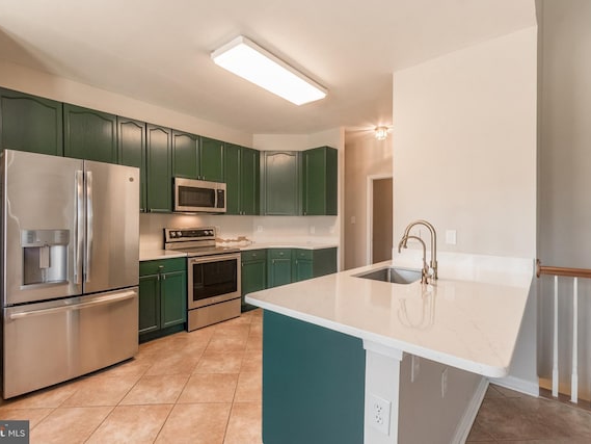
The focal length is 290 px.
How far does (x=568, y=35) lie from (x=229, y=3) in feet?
9.51

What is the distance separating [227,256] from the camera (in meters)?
3.53

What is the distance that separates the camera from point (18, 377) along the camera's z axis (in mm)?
1912

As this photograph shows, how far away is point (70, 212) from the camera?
6.93 ft

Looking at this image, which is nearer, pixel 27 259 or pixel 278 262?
pixel 27 259

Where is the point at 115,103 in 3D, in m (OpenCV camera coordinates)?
(-1.96, -1.29, 3.15)

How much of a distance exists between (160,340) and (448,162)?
3169 millimetres

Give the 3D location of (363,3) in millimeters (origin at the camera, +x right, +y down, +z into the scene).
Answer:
(421, -1366, 1840)

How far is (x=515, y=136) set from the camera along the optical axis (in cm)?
213

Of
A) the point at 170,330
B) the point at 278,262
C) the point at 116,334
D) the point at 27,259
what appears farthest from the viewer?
the point at 278,262

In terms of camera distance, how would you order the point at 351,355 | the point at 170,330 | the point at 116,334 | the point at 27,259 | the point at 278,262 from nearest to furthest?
the point at 351,355, the point at 27,259, the point at 116,334, the point at 170,330, the point at 278,262

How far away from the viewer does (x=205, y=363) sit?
248 cm

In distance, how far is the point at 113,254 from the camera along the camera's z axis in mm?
2366

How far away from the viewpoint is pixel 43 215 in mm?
1992

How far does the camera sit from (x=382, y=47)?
2.31 metres

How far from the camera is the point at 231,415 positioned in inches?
72.5

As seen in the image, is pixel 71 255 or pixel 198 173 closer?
pixel 71 255

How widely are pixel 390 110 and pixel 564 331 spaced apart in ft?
9.37

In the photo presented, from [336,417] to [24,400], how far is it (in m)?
2.18

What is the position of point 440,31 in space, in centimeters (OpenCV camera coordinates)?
(104, -137, 212)

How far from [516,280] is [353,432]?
1.60m

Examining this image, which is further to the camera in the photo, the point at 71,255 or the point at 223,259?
the point at 223,259

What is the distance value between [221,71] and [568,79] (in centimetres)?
306
